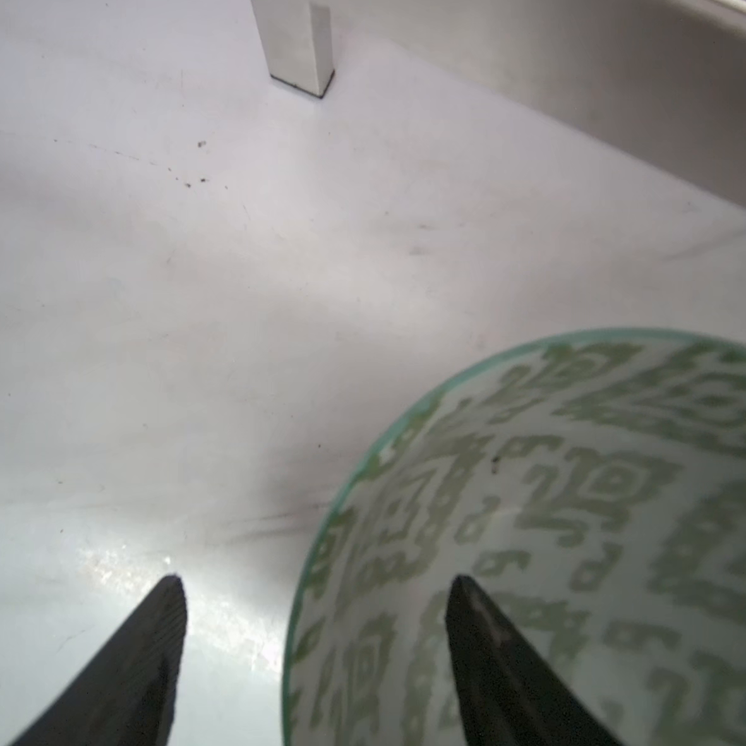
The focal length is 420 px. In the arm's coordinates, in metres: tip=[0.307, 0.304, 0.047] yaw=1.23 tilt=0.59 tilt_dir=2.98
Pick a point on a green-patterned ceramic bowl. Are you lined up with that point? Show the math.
Green-patterned ceramic bowl: at (674, 523)
Going straight down, the gripper lands at: (308, 598)
Gap right in the picture ≈ 0.089 m
Gap up in the picture ≈ 0.012 m
Picture right, in the arm's axes = (cos(yaw), sin(yaw)) = (cos(1.23), sin(1.23)) = (0.334, 0.942)
Picture up, in the arm's axes = (-sin(yaw), cos(yaw)) = (-0.942, 0.334)
Move = gap right × picture right + gap up × picture up = 0.089 × (0.334, 0.942) + 0.012 × (-0.942, 0.334) = (0.018, 0.088) m
Goal = tip + move = (0.307, 0.304) + (0.018, 0.088) = (0.325, 0.392) m
Distance to move = √(0.018² + 0.088²) = 0.090 m
Lined up (within 0.02 m)? 0.090 ≥ 0.02, so no
